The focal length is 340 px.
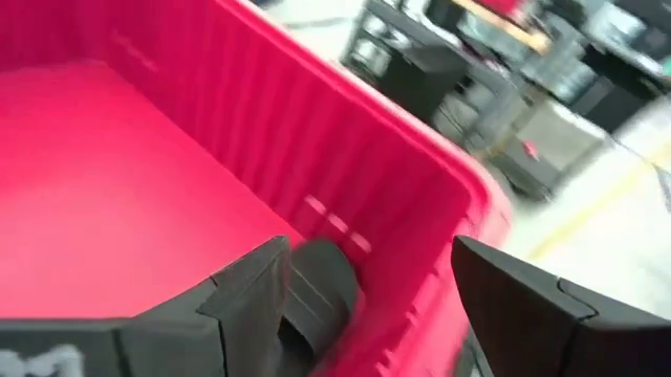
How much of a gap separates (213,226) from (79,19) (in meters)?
0.331

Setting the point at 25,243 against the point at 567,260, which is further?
the point at 567,260

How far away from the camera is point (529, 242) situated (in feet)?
6.694

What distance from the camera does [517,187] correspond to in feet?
7.971

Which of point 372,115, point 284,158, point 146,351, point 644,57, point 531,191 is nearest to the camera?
point 146,351

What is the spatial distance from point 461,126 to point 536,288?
264.0cm

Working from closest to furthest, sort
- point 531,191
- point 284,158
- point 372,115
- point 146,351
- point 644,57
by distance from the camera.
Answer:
point 146,351 < point 372,115 < point 284,158 < point 644,57 < point 531,191

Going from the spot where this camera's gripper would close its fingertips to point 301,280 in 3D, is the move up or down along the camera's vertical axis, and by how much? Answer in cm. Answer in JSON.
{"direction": "down", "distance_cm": 6.4}

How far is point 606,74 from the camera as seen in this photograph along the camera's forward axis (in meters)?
1.974

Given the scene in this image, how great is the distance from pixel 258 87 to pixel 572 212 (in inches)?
111.21

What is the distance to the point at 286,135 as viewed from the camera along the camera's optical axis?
0.360 meters

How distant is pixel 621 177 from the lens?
3.257m

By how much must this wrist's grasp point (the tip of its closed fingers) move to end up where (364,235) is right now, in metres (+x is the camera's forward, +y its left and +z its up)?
(0.242, -0.018, -0.028)

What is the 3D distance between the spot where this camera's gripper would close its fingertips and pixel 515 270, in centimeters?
4.4

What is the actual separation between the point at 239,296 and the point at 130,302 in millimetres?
294

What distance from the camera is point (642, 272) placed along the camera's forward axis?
7.370 ft

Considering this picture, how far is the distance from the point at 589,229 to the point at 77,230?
9.597 feet

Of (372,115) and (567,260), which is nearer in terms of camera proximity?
(372,115)

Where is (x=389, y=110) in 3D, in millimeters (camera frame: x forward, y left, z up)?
(292, -45, 68)

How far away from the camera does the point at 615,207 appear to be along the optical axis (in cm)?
277.3

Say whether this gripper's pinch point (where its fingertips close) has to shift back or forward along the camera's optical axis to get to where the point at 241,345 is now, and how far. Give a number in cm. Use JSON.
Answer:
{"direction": "back", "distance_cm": 4.2}

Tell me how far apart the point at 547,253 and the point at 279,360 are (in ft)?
7.251

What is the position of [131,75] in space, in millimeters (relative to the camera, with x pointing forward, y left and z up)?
(450, 275, 152)

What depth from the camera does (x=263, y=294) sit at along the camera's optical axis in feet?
0.259

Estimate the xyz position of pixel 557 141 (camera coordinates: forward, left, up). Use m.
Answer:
(3.192, -2.094, 0.454)

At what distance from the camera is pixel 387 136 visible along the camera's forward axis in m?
0.297

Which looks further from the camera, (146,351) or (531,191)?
(531,191)
